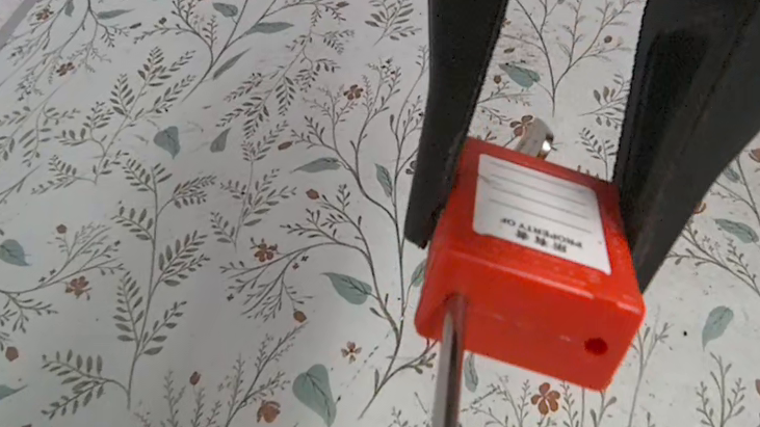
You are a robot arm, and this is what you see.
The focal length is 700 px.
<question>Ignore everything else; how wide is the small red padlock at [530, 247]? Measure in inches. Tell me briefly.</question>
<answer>Approximately 1.5 inches.</answer>
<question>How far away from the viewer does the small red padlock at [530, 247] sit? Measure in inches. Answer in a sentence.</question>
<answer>The depth is 5.1 inches.</answer>
